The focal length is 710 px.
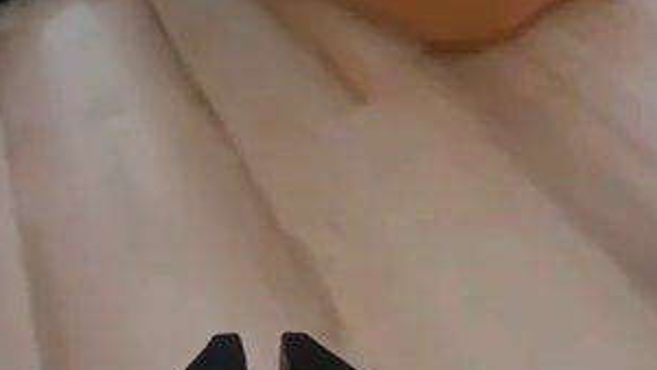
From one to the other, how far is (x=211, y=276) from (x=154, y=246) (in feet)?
0.140

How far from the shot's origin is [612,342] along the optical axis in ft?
0.973

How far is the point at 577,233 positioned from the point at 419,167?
8.2 cm

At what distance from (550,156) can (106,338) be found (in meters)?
0.234

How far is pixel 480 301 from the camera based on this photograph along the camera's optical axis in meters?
0.319

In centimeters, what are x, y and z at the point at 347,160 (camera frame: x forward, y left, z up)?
(39.2, -0.8, 1.2)

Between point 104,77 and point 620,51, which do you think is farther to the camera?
point 104,77

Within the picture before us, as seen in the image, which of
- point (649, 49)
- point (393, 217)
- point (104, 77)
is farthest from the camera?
point (104, 77)

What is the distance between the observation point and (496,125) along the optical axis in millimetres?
390

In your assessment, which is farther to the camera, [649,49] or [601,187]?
[649,49]

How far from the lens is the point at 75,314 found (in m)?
0.350

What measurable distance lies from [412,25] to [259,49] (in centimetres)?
10.4

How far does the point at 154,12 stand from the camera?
1.791 feet

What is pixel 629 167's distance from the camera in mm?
356

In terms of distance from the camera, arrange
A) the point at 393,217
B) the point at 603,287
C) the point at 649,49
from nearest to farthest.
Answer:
the point at 603,287, the point at 393,217, the point at 649,49

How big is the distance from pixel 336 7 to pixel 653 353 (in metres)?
0.299

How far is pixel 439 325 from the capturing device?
313 millimetres

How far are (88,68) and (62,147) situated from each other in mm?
85

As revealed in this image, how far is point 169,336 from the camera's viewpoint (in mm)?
331

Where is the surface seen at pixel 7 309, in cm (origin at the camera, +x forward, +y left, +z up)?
(35.8, 17.3, -6.7)

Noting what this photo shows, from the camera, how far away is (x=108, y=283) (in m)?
0.360

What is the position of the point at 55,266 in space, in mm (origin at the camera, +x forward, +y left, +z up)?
(376, 151, -45)
